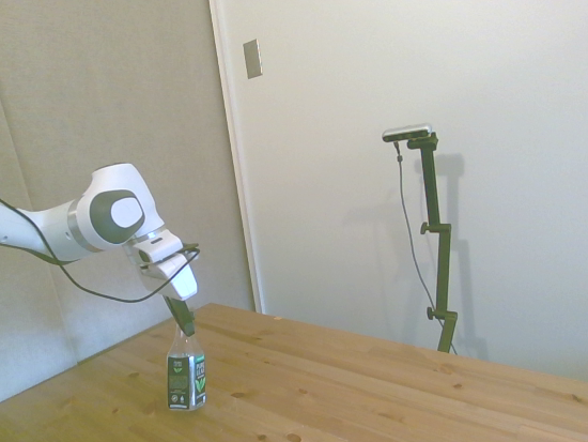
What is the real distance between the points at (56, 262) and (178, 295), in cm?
21.0
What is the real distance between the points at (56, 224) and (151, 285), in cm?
22.5
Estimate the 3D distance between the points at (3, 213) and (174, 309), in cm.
32.7
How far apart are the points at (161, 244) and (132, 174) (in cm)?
13.2
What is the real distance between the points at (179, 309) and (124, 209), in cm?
22.9
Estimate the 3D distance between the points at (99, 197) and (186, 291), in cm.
20.7
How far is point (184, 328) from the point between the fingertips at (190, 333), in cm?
2.5
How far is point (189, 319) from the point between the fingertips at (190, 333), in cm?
3.4
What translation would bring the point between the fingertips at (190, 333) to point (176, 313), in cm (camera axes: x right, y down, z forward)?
-2.0, -4.5, -3.2
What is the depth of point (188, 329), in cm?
82.7
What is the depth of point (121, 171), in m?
0.714
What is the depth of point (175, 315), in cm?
82.2
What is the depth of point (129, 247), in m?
0.746
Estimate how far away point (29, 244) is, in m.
0.658
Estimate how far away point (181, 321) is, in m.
0.813
